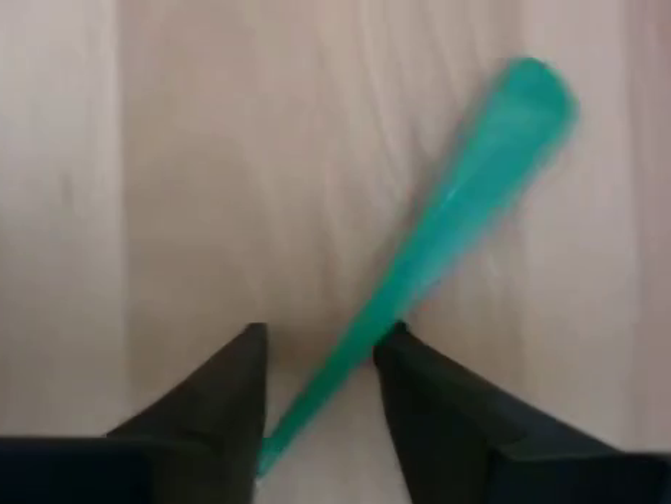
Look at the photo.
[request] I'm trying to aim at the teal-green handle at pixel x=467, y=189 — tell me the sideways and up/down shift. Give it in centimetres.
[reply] 2.7 cm right, then 3.7 cm up.
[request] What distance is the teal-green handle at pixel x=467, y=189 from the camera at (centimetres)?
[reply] ~9.3 cm.
